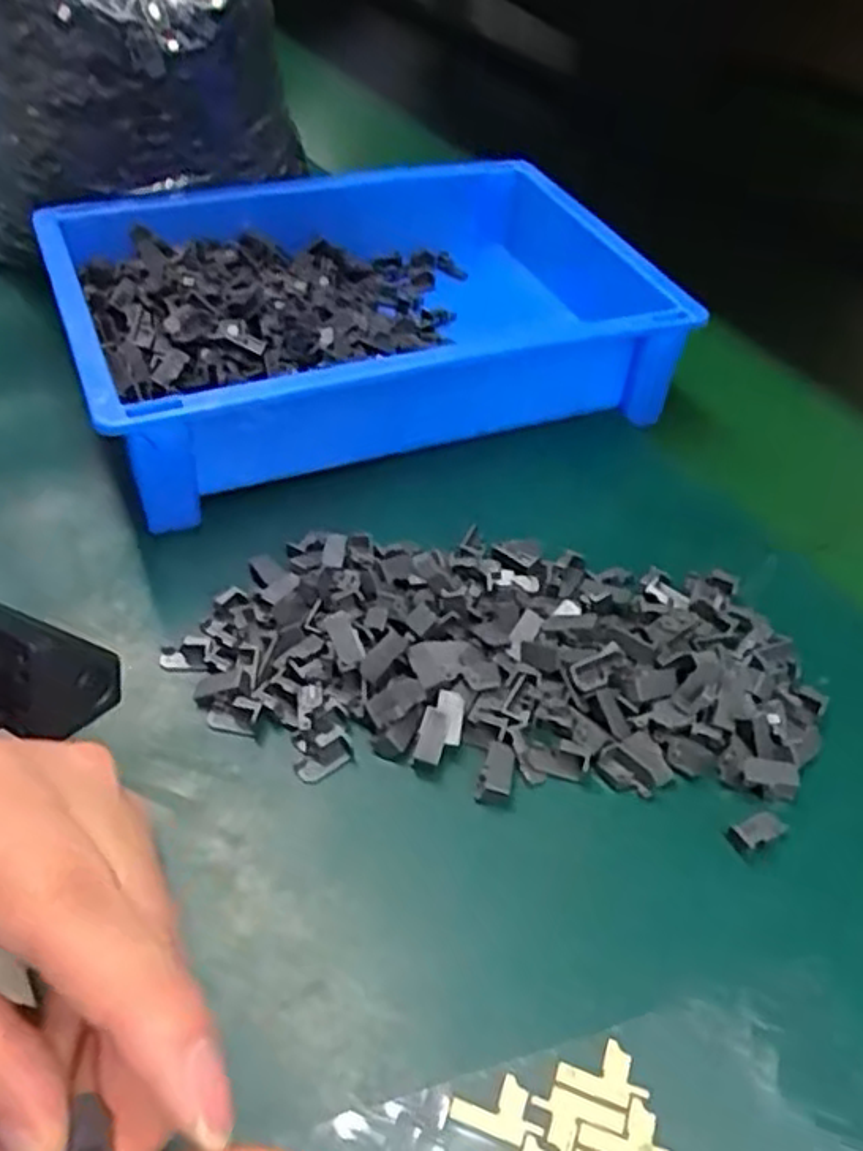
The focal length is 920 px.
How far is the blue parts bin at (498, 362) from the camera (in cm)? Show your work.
Edges: (89, 422), (683, 290)
Physical size ~ 34.0 cm
Apparent size = sqrt((683 - 89)**2 + (422 - 290)**2) = 608 px
Distance from the camera = focal length * physical size / apparent size = 920 * 34.0 / 608 = 51.4 cm
